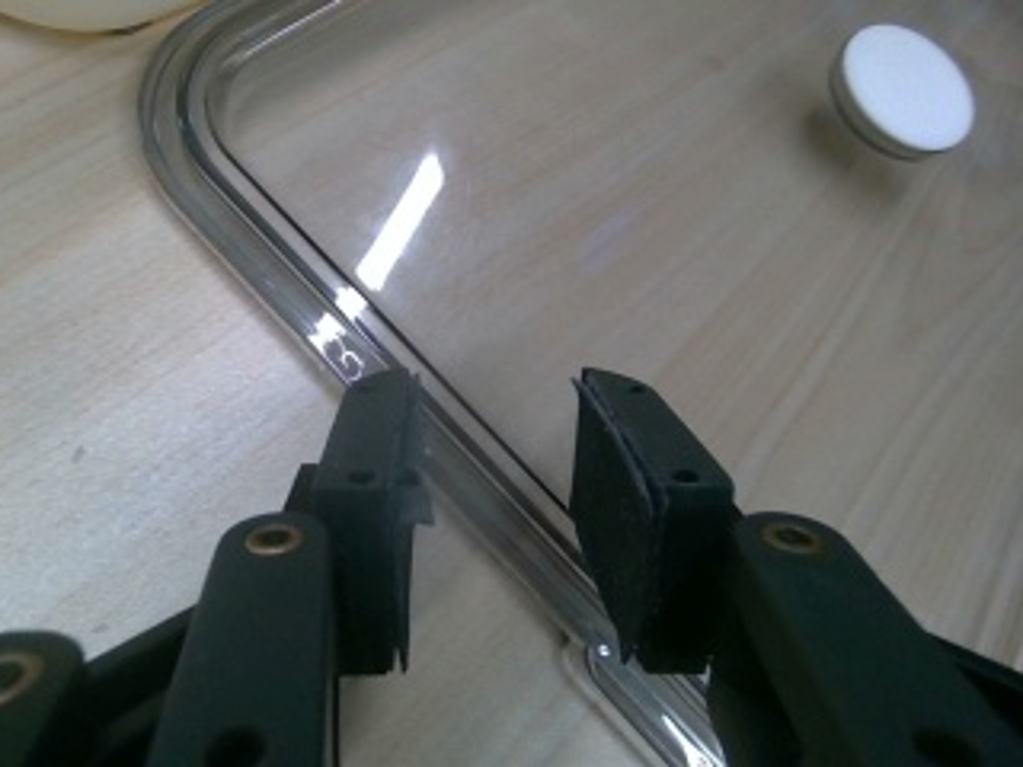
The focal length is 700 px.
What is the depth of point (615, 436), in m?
0.08
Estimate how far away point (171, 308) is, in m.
0.11
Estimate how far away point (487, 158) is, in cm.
14.6
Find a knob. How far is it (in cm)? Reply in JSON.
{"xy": [903, 87], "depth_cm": 17.1}
